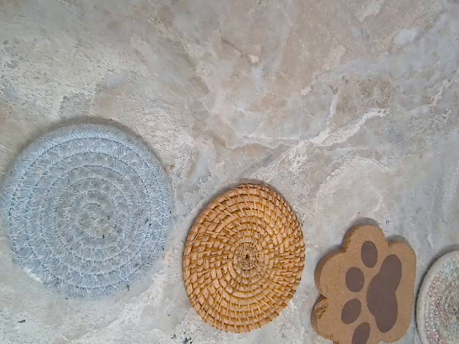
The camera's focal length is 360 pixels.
- deeper object, the paw-shaped cork coaster at x=363, y=276 vs the round crochet coaster at x=87, y=185: The paw-shaped cork coaster
- object width the round crochet coaster at x=87, y=185: 10.1 cm
